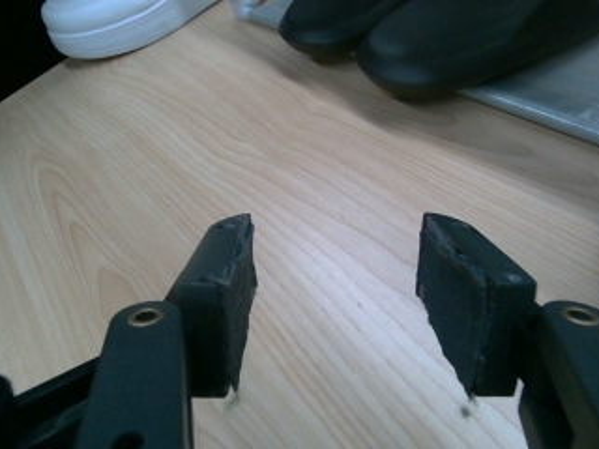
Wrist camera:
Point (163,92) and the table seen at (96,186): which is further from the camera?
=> Point (163,92).
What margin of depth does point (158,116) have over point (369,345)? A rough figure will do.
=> 16 cm.
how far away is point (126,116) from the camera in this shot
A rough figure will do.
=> 36 cm.
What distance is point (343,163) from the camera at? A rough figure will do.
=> 26 cm.
